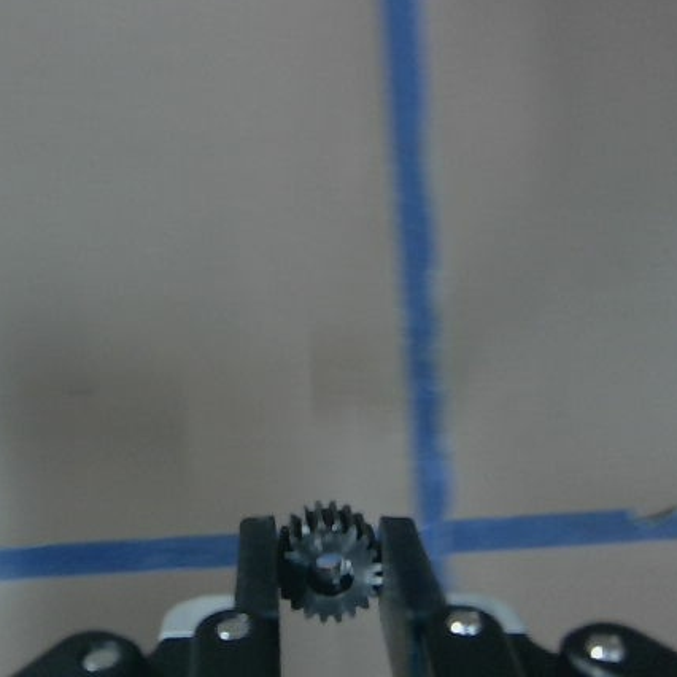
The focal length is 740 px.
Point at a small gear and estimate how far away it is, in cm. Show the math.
Pixel: (331, 558)
Opposite edges: (330, 502), (330, 617)
Size in the image = 617 - 502 = 115 px
Real size: about 2.2 cm
Distance = focal length * real size / size in the image = 740 * 2.2 / 115 = 14.2 cm
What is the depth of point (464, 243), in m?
0.194
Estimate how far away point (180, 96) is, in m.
0.187
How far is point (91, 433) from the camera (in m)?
0.207
